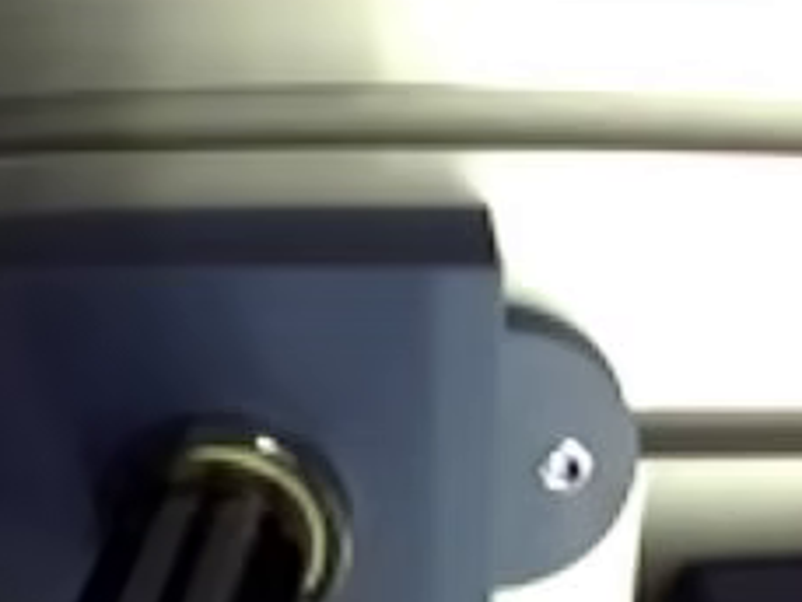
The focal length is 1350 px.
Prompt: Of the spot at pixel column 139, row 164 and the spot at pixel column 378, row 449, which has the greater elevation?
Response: The spot at pixel column 378, row 449 is higher.

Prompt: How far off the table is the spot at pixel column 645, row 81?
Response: Its height is 0.0 cm.

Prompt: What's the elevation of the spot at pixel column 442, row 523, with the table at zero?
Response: It's 2.5 cm up.

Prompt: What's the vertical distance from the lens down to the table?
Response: The camera is at 18.4 cm.

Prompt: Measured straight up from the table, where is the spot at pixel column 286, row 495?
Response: Its height is 3.0 cm.

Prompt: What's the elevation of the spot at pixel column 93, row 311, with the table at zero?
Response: Its height is 2.4 cm.

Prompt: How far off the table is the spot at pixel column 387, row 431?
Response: Its height is 2.4 cm.

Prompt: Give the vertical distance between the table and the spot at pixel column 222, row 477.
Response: Its height is 2.9 cm.

